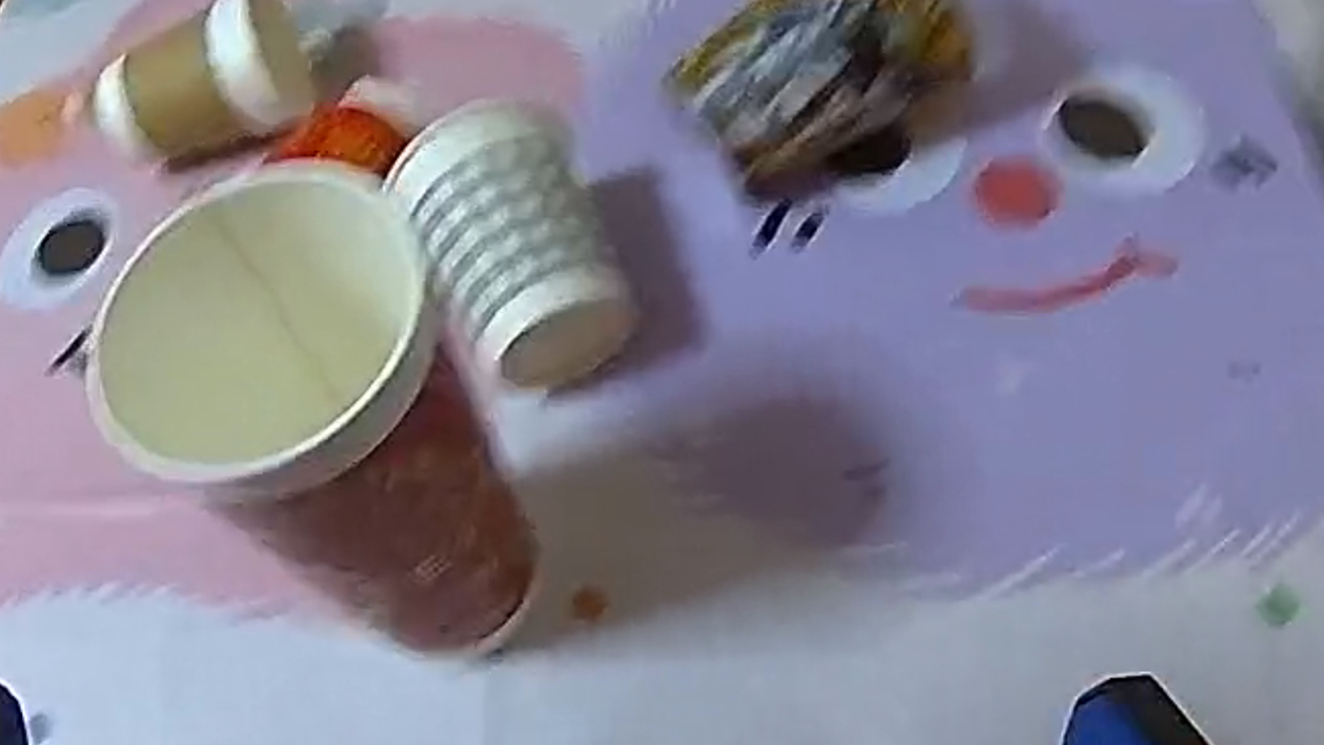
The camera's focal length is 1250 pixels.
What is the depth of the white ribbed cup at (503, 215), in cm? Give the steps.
Physical span ~ 12.1 cm
Endpoints: (452, 112), (585, 382)
Span in the image = sqrt((585 - 452)**2 + (382 - 112)**2) = 301 px
Distance = focal length * physical span / span in the image = 1250 * 12.1 / 301 = 50.2 cm
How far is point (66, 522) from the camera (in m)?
0.522
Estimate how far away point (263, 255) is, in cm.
32.9
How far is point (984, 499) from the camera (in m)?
0.447
